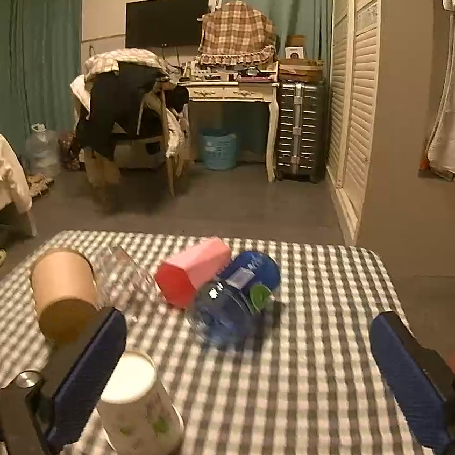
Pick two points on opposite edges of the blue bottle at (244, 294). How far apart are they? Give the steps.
Actual size ≈ 11.9 cm
Endpoints: (201, 333), (277, 265)
Size in the image = sqrt((277 - 201)^2 + (333 - 265)^2) = 102 px
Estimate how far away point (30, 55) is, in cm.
266.4
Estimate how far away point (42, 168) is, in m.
2.376
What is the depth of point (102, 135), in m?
1.574
